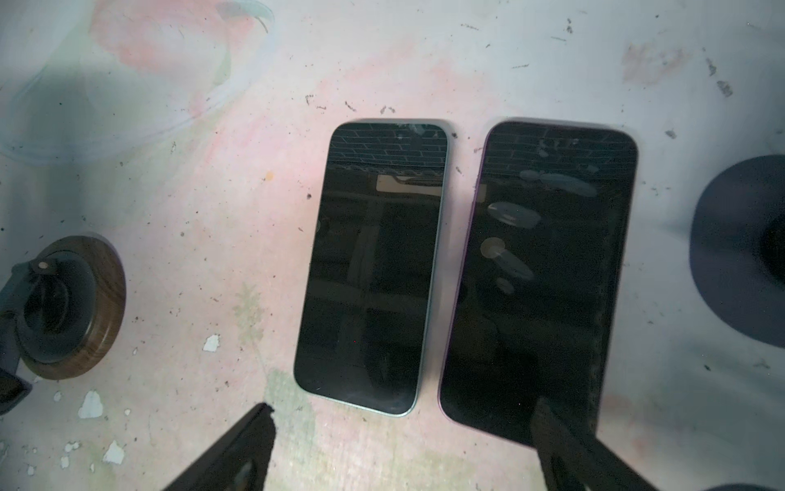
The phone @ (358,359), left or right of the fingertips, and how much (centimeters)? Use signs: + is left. 2
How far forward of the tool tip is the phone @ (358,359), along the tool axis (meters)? 0.05
